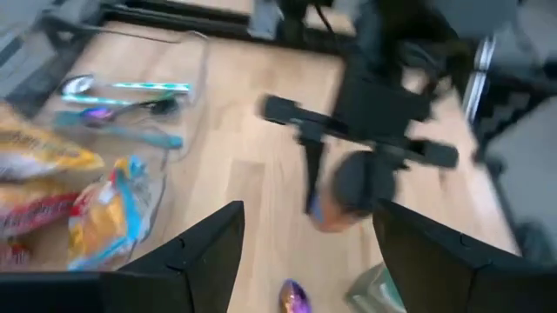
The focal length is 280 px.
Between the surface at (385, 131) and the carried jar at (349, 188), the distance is 6 cm.
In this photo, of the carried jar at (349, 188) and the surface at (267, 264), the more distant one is the surface at (267, 264).
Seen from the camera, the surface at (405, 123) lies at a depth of 22 cm.
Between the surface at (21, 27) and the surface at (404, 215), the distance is 61 cm.
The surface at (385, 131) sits 23 cm from the camera.
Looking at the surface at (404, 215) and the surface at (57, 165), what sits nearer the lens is the surface at (404, 215).
